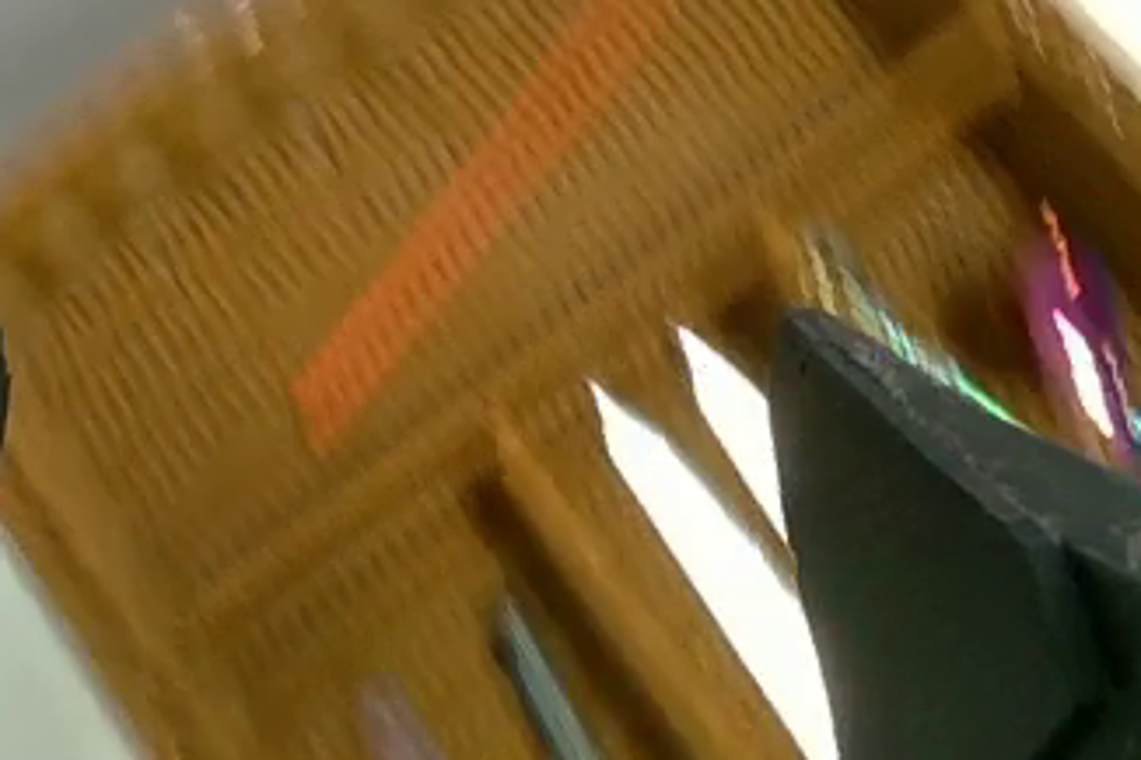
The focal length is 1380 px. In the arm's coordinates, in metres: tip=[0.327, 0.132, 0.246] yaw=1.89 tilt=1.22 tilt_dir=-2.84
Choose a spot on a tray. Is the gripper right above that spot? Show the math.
Tray: at (519, 117)
Spot straight below the gripper: (383, 518)
Offset right in the picture ≈ 0.038 m
Offset up in the picture ≈ 0.119 m
Picture right, in the arm's axes = (cos(yaw), sin(yaw)) = (cos(1.89), sin(1.89)) = (-0.314, 0.949)
Picture up, in the arm's axes = (-sin(yaw), cos(yaw)) = (-0.949, -0.314)
Move = offset right × picture right + offset up × picture up = 0.038 × (-0.314, 0.949) + 0.119 × (-0.949, -0.314) = (-0.125, -0.001) m
New position = tip + move = (0.327, 0.132) + (-0.125, -0.001) = (0.202, 0.131) m
Distance to move = √((-0.125)² + (-0.001)²) = 0.125 m
Lined up (within 0.02 m)? 0.125 ≥ 0.02, so no
